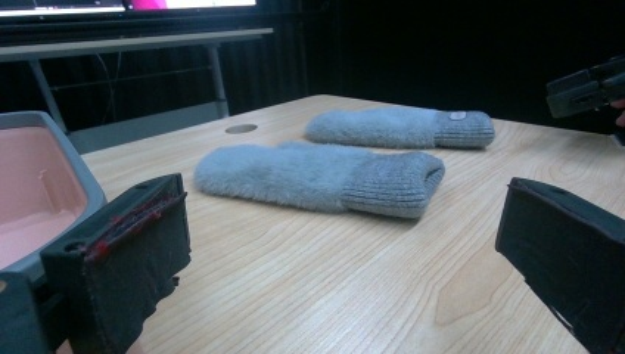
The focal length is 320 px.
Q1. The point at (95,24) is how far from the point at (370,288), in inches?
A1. 52.8

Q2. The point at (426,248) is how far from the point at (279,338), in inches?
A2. 4.3

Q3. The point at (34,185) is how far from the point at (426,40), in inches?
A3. 30.0

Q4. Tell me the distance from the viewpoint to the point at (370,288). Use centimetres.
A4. 18.0

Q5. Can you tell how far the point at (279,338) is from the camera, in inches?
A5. 6.0

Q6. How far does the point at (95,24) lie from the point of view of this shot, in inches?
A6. 43.1

